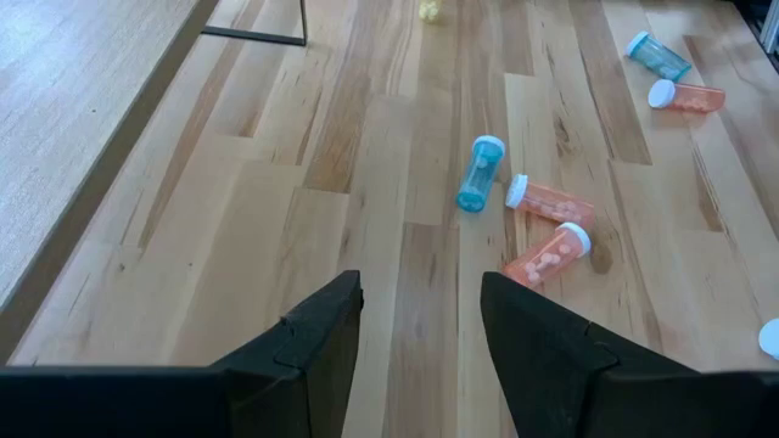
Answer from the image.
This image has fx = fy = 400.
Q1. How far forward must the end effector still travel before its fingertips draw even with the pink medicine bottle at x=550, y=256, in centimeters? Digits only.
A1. 16.5

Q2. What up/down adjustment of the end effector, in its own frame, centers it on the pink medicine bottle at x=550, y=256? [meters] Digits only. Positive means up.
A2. -0.066

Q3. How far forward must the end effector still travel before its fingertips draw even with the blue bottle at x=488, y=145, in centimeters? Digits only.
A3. 22.7

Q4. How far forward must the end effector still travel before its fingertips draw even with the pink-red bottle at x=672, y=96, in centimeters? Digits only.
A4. 30.2

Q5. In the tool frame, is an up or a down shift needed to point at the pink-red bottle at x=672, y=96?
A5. up

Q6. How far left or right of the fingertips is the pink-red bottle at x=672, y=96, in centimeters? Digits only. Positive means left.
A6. -26.1

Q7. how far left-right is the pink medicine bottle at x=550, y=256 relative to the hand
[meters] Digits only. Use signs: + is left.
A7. -0.105

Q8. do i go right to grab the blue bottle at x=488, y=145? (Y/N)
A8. Y.

